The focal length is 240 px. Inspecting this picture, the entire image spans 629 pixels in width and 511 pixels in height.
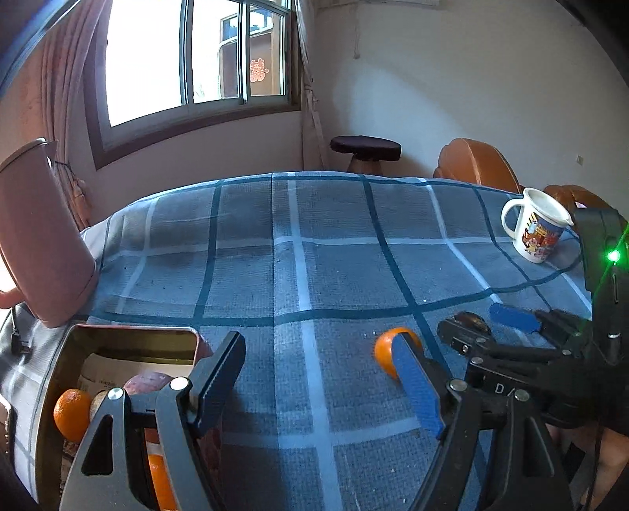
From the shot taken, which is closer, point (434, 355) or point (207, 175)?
point (434, 355)

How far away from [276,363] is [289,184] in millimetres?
234

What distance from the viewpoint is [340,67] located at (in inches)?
69.17

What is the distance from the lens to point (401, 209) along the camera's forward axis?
0.316 meters

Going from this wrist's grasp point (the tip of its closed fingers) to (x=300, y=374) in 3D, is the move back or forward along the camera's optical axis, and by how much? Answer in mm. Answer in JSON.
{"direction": "forward", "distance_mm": 35}

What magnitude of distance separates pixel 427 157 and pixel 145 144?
92.61 inches

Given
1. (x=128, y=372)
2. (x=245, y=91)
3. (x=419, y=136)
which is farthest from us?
(x=419, y=136)

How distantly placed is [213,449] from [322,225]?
26.1 cm

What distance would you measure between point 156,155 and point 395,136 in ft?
6.920

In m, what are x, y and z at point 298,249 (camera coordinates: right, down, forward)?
(-0.021, -0.025, 0.270)

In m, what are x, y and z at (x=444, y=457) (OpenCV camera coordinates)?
(0.034, 0.050, 0.043)

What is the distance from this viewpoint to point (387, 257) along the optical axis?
10.73 inches

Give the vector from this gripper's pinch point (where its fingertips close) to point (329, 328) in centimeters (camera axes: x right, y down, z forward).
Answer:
(1.1, 1.2, 6.6)

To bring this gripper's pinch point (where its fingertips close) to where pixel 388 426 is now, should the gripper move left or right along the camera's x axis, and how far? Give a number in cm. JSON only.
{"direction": "right", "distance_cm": 4.8}

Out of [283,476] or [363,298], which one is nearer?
[283,476]

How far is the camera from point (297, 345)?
184 mm

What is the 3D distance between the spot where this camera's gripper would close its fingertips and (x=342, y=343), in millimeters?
62

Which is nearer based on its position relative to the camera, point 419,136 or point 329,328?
point 329,328

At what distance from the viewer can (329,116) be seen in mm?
2152

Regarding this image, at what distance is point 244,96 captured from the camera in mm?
1345

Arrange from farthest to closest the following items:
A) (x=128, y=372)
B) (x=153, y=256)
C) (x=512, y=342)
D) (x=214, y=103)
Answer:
(x=214, y=103) > (x=153, y=256) > (x=512, y=342) > (x=128, y=372)

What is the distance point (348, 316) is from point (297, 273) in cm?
7.1

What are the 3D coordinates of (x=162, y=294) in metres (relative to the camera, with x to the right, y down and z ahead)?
(-0.169, 0.026, 0.225)

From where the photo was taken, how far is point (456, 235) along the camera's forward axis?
1.021 feet

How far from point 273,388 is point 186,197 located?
0.918 ft

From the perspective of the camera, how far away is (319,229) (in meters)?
0.294

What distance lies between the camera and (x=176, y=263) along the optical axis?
25.9 cm
